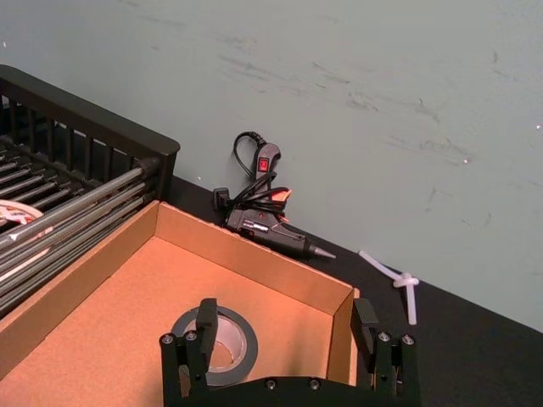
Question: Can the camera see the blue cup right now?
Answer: No

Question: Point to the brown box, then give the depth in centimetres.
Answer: (x=111, y=300), 25cm

